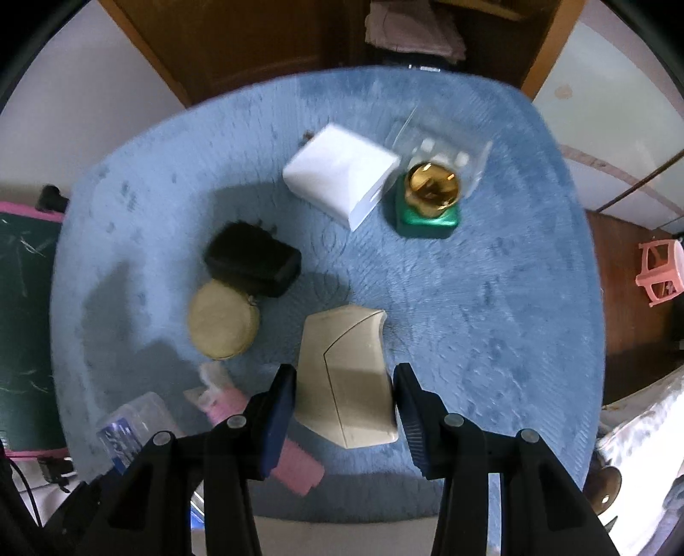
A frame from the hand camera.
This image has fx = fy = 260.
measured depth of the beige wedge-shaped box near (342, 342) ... 11 cm
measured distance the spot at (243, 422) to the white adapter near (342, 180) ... 12 cm
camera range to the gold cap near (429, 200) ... 12 cm
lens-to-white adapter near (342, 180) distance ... 13 cm
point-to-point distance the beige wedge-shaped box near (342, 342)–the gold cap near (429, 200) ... 8 cm
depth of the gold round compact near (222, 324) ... 13 cm
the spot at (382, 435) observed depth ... 10 cm
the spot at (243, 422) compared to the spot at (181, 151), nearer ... the spot at (243, 422)
